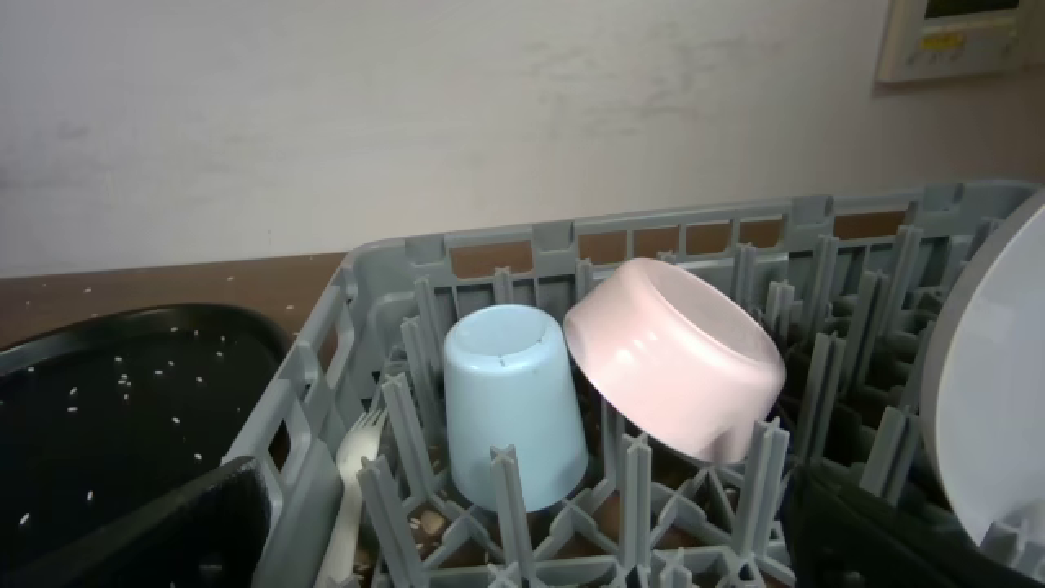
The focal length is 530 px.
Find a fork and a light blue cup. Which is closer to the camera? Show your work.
Fork: at (361, 441), depth ≈ 31.8 cm
Light blue cup: at (513, 407), depth ≈ 24.0 cm
Depths: 24.0 < 31.8
Answer: light blue cup
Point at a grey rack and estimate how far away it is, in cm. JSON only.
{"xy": [840, 267], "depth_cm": 40.9}
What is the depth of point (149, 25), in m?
0.55
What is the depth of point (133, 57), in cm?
56.6
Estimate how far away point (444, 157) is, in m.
0.60
